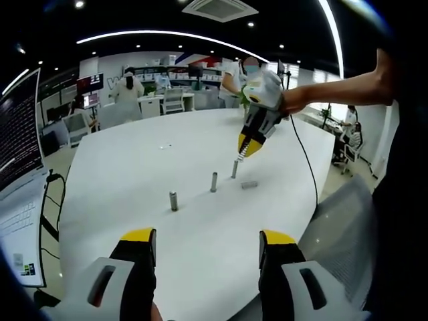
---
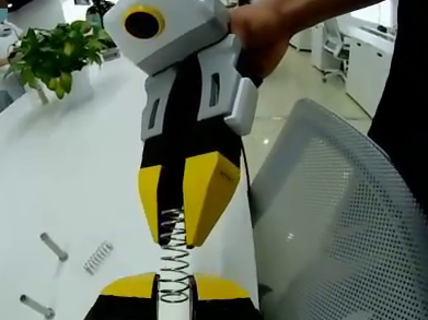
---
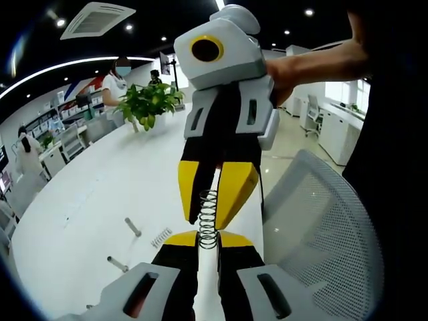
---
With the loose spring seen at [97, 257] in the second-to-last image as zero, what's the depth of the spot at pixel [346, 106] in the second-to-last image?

199.3 cm

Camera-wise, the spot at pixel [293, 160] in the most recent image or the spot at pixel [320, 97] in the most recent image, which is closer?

the spot at pixel [293, 160] in the most recent image

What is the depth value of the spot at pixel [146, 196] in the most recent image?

36.8 cm

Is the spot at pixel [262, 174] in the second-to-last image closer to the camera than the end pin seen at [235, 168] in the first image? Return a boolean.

true

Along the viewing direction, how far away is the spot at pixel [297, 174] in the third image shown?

24.6 cm

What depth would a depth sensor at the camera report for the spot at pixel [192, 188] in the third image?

10.1 cm

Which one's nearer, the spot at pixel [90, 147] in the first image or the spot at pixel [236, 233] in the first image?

the spot at pixel [236, 233] in the first image

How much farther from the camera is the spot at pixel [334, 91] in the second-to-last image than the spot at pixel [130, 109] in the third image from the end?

145.1 cm

